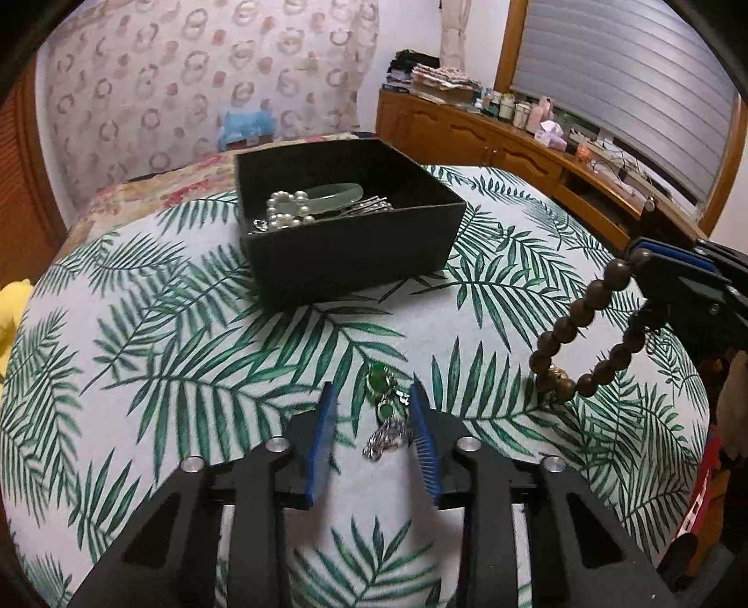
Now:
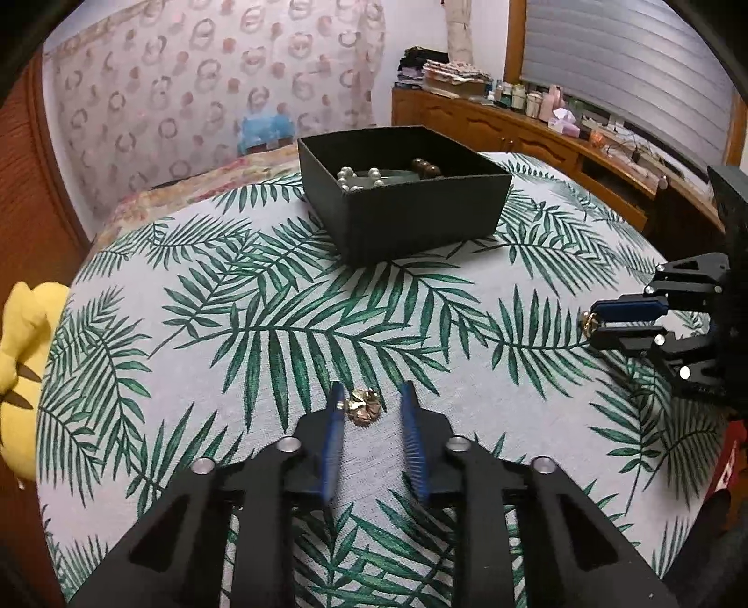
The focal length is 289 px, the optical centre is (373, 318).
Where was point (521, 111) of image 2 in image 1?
[508, 121]
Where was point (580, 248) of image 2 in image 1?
[547, 285]
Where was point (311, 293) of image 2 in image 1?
[223, 341]
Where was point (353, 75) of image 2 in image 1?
[340, 75]
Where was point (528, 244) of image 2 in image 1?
[484, 282]
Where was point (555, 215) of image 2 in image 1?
[524, 243]
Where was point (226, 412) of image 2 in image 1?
[139, 463]
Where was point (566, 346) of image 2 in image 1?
[508, 415]
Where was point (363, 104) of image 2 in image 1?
[347, 104]
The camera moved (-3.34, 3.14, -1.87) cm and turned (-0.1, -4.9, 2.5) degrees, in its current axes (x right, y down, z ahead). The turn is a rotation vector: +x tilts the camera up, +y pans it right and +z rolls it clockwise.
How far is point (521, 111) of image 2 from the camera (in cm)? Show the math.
Match in image 1: (508, 121)
Lens distortion: too large to triangulate
Estimated depth ≈ 120.7 cm
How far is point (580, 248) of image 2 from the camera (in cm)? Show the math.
Match in image 1: (547, 285)
Lens distortion: too large to triangulate
Estimated depth ≈ 21.7 cm
